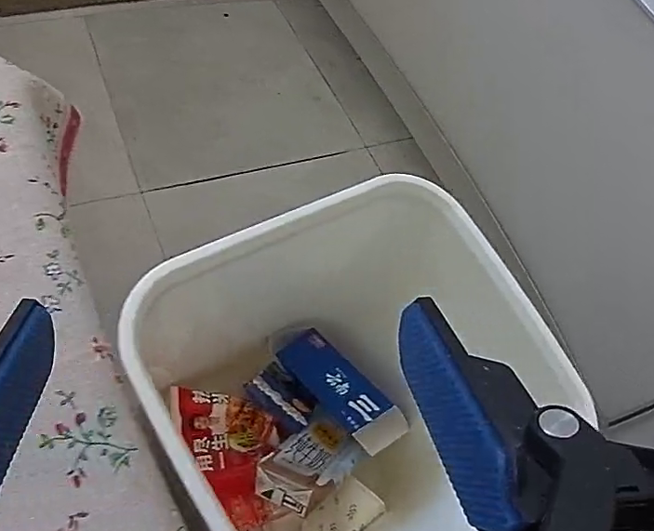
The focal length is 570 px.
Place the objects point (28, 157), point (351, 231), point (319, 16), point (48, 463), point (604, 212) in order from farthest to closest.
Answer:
1. point (319, 16)
2. point (604, 212)
3. point (351, 231)
4. point (28, 157)
5. point (48, 463)

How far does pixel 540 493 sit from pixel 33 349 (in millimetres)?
91

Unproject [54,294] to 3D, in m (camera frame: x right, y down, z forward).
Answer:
(-0.125, 0.017, 0.246)

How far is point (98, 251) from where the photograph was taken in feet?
1.766

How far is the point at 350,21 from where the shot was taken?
2.588ft

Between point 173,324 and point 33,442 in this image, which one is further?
point 173,324

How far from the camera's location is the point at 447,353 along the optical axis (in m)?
0.103

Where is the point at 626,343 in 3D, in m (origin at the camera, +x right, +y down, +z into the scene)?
(0.296, 0.087, 0.509)

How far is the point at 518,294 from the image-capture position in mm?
344

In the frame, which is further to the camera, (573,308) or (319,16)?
(319,16)

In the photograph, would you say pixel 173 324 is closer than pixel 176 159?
Yes

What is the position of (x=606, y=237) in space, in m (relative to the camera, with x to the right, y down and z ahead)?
(0.268, -0.016, 0.503)

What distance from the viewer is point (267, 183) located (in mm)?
649

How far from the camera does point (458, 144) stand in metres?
0.640

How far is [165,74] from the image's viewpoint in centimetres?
66.8

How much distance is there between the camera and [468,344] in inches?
15.19

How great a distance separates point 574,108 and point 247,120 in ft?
1.264

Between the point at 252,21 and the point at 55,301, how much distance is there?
2.106ft

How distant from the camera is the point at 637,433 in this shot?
51.1cm

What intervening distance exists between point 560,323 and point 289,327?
0.985 feet

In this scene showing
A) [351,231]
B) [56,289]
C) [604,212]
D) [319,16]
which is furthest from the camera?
[319,16]

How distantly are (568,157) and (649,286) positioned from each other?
0.482 feet

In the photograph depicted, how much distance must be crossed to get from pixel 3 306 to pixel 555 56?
0.497 m
